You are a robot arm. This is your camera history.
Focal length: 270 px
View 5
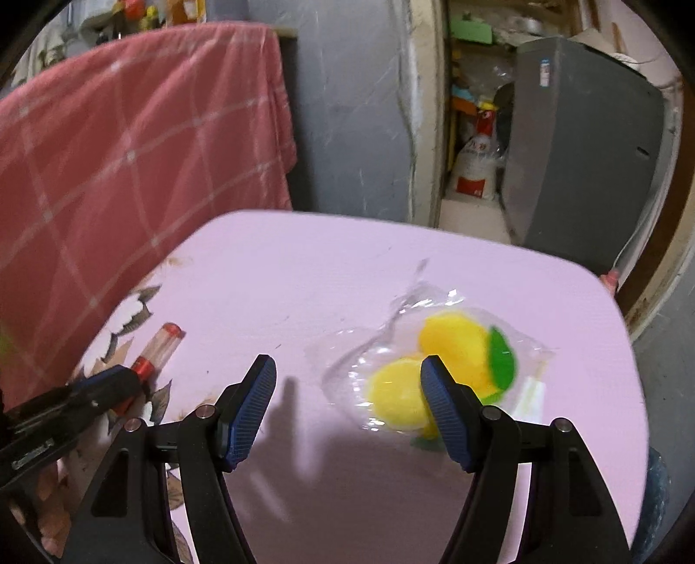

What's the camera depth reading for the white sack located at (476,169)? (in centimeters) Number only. 111.6
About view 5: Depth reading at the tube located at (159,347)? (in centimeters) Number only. 15.6
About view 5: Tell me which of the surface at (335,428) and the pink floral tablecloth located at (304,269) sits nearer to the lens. surface at (335,428)
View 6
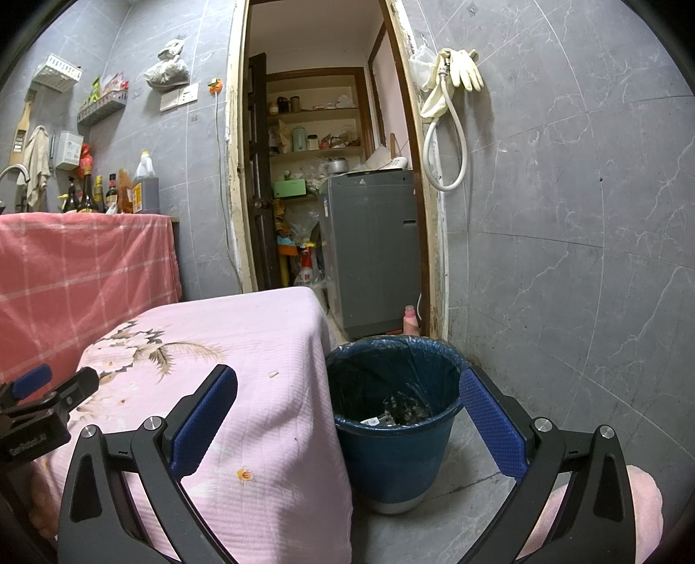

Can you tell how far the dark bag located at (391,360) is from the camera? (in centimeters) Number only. 53.5
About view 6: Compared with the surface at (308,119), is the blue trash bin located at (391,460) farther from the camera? No.
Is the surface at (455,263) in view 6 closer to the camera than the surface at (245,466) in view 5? No.
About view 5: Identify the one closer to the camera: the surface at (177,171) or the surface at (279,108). surface at (177,171)
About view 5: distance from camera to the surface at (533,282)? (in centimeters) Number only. 16.9
